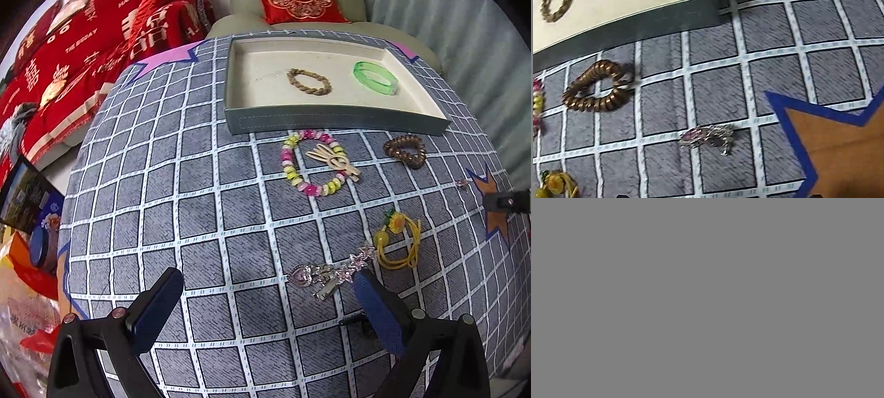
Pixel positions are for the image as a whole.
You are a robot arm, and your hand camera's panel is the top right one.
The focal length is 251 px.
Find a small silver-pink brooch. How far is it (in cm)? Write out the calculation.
Position in the image: (707, 135)
Endpoints: (686, 131), (733, 141)
Span in pixels = √((733 - 686)² + (141 - 131)²) = 48 px
Physical span ≈ 3.2 cm
Depth = focal length × physical span / span in pixels = 251 × 3.2 / 48 = 16.7 cm
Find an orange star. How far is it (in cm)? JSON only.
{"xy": [859, 165], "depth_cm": 13.7}
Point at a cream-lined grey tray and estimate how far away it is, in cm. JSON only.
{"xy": [610, 33], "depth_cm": 16.6}
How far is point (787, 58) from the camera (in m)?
0.156
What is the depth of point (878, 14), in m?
0.147
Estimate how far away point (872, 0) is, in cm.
14.9
